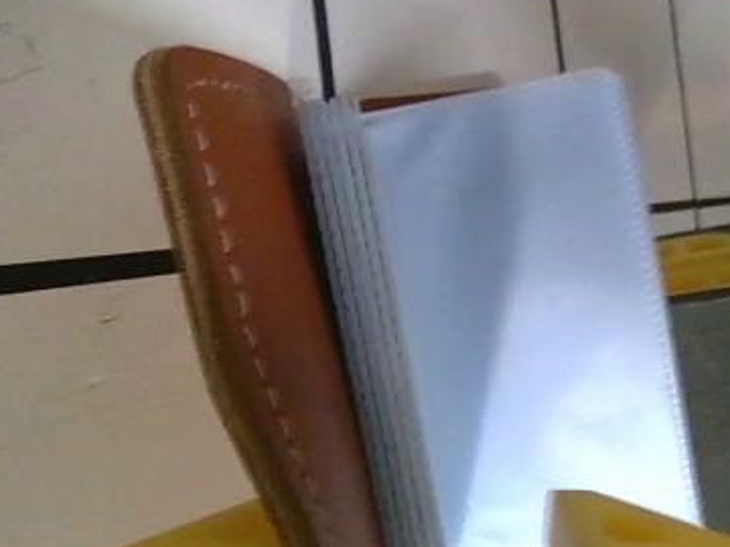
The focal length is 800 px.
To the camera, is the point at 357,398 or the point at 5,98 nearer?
the point at 357,398

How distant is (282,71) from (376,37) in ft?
0.10

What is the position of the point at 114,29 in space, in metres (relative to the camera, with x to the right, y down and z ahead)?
(-0.038, -0.038, 0.124)

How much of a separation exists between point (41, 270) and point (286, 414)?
0.218ft

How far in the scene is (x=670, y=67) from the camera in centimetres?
29.6

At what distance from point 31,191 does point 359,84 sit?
0.07 meters

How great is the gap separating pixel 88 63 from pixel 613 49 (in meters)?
0.19

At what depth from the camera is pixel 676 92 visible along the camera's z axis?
300 millimetres

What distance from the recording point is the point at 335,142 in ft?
0.26

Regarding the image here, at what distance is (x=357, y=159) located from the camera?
0.258 feet

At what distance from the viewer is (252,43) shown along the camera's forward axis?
0.475 ft

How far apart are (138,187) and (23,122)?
0.063ft

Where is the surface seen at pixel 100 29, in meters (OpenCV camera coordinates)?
(-0.040, -0.037, 0.123)

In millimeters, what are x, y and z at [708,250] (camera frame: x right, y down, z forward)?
(80, -5, 180)

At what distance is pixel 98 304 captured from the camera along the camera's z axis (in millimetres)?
120

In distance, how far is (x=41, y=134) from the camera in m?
0.12

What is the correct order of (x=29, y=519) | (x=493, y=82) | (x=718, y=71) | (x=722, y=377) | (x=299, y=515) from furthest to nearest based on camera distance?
(x=718, y=71)
(x=493, y=82)
(x=722, y=377)
(x=29, y=519)
(x=299, y=515)

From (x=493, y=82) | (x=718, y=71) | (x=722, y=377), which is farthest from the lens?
(x=718, y=71)

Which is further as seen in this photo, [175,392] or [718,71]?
[718,71]

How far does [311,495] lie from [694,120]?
29.7cm

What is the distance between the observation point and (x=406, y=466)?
7.6 cm

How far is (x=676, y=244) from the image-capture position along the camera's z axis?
189mm

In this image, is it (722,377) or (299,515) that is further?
(722,377)
